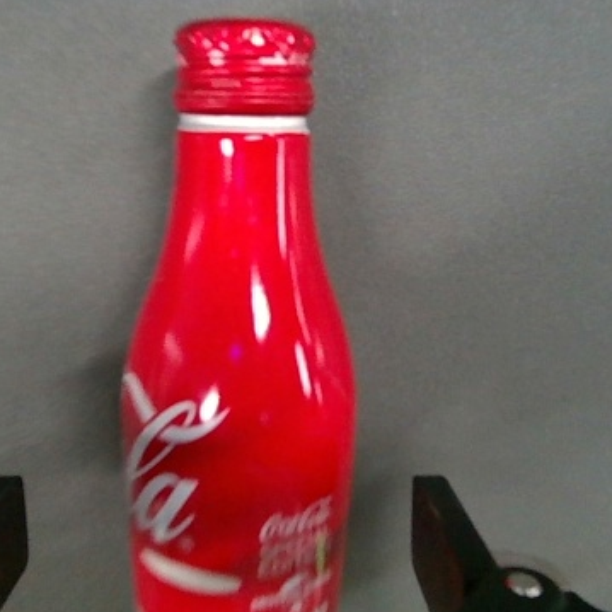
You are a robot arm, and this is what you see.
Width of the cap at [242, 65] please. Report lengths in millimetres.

17 mm

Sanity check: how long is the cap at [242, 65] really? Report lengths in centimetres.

2.5 cm

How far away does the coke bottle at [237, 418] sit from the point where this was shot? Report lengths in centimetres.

11.7 cm

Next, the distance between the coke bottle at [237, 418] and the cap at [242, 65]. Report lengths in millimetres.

63 mm

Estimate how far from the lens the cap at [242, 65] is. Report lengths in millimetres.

117 mm

